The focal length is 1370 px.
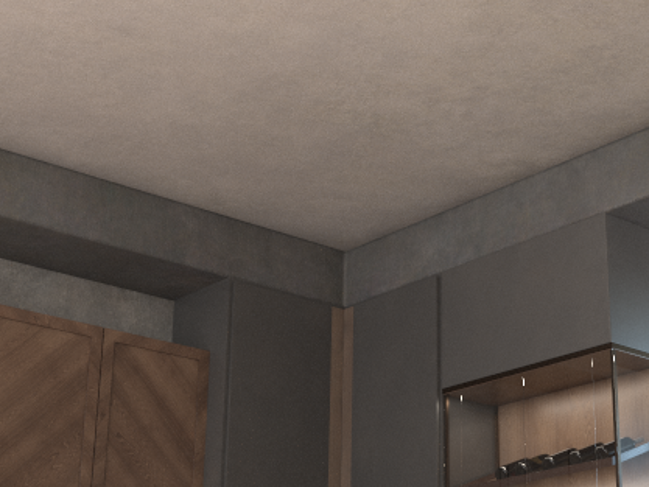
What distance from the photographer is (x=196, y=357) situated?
6.45 m

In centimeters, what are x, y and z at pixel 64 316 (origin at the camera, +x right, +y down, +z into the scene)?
(-121, 34, 648)

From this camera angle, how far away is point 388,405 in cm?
644

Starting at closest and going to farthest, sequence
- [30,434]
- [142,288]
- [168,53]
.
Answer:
[168,53]
[30,434]
[142,288]

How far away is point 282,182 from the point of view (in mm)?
6218

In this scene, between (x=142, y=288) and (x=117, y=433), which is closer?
(x=117, y=433)

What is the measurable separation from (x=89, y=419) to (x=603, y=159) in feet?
8.12

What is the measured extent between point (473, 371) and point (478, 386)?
7cm

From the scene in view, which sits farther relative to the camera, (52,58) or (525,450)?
(525,450)

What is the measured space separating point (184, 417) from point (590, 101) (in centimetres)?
236

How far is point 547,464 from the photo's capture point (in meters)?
5.59

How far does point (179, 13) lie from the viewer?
484cm

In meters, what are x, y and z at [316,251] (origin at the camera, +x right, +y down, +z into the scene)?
(-0.04, 0.04, 6.91)

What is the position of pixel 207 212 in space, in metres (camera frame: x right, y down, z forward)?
(-0.55, -0.15, 6.55)

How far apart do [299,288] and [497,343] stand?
1.20 meters

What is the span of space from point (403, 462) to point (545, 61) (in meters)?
2.09

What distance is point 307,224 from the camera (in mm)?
6694

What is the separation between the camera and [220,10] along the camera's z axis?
481 centimetres

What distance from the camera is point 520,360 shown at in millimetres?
5841

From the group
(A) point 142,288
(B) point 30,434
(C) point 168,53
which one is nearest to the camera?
(C) point 168,53

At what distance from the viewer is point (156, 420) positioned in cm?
623

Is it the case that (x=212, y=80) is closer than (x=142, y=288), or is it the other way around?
(x=212, y=80)

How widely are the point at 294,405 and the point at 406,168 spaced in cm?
131
